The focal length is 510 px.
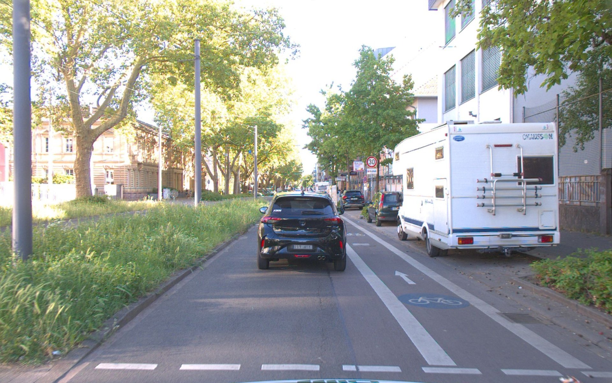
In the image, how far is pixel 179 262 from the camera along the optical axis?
9346 millimetres

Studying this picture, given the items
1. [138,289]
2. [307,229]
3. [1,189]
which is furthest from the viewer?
[1,189]

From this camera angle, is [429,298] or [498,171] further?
[498,171]

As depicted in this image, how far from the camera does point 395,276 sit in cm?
994

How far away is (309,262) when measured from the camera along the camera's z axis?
29.3 feet

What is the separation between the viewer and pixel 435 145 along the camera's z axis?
11.4 m

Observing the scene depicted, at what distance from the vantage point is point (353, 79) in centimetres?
2996

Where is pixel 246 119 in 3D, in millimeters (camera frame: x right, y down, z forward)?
(-9985, -10082, 79582)

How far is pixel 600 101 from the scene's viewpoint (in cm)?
1871

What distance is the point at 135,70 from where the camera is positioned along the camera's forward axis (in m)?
31.9

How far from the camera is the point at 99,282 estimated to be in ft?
21.0

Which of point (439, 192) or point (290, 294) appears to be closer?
point (290, 294)

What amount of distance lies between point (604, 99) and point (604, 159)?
16.5 feet

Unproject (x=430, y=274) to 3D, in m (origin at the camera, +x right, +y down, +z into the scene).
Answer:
(2.38, 1.63, 10.21)

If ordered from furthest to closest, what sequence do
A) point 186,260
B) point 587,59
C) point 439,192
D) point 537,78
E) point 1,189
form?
point 1,189, point 537,78, point 587,59, point 439,192, point 186,260

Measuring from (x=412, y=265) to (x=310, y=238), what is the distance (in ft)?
11.1

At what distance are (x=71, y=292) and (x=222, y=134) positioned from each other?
70.6 m

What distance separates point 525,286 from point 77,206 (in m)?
27.6

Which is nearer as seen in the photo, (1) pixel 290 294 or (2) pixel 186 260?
(1) pixel 290 294

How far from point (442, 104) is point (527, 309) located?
998 inches

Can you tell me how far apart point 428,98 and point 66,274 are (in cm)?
3460

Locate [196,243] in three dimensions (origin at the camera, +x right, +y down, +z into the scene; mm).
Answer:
(-2373, 1092, 10692)

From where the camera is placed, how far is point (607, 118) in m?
17.1
